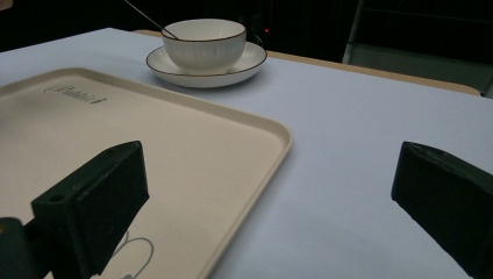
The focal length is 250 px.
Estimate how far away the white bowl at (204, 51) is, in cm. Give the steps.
Real span ≈ 10.1 cm
Edge pixels: (164, 46), (243, 46)
Apparent span = 243 − 164 = 79 px
Distance from the camera = focal length × real span ÷ apparent span = 250 × 10.1 ÷ 79 = 32.0 cm
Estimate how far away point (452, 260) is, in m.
0.158
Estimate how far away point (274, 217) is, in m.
0.182
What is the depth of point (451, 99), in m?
0.333
